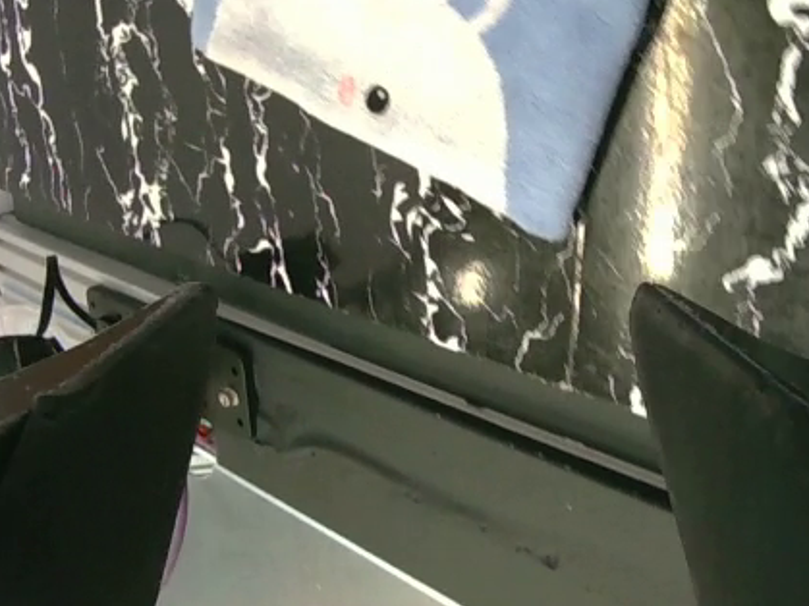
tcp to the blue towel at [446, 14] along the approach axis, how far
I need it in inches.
7.5 in forward.
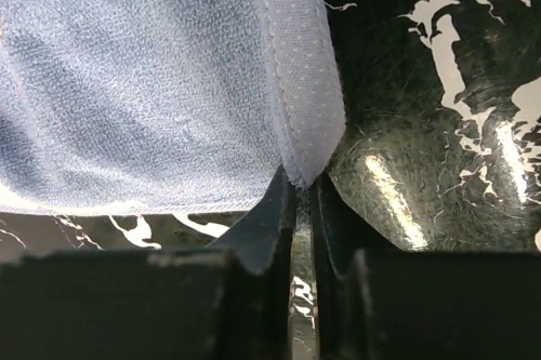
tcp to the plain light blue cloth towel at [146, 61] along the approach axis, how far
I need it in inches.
0.6 in forward.
